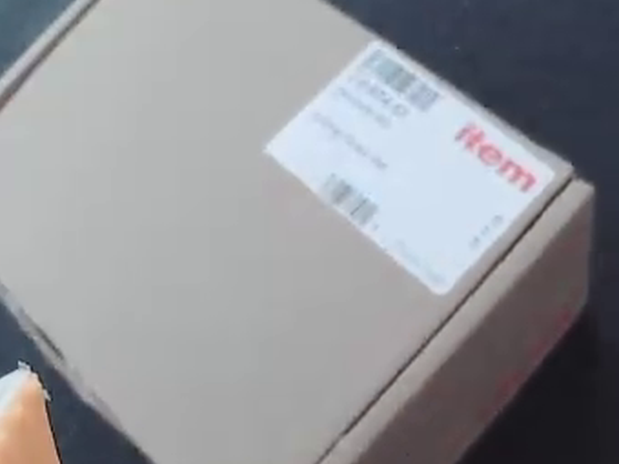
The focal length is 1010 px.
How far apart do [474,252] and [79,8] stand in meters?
0.159

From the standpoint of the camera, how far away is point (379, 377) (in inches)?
9.54

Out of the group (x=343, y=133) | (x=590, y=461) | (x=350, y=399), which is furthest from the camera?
(x=590, y=461)

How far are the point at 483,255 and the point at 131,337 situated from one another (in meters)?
0.094

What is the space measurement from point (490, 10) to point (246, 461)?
0.755ft

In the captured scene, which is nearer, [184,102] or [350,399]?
[350,399]

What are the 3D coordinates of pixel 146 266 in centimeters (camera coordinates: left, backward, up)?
(4.5, -27.0, -0.9)

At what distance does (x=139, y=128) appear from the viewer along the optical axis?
0.291 meters

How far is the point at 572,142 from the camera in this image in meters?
0.359

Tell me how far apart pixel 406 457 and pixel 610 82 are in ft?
0.585

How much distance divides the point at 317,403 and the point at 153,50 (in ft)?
0.412

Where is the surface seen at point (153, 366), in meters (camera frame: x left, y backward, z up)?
(0.041, -0.256, -0.035)

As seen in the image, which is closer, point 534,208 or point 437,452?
point 534,208

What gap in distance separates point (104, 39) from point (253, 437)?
0.465 ft

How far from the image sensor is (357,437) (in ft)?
0.776

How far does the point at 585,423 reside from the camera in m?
0.314

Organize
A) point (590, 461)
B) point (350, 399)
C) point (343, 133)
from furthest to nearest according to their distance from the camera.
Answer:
point (590, 461) → point (343, 133) → point (350, 399)

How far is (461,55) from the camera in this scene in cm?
38.7

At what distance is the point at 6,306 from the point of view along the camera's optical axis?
0.385 m

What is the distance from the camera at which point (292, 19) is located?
0.296 meters

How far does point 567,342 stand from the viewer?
12.88 inches

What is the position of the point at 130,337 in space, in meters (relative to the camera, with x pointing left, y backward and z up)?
(0.048, -0.261, -0.028)

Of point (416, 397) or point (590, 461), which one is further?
point (590, 461)
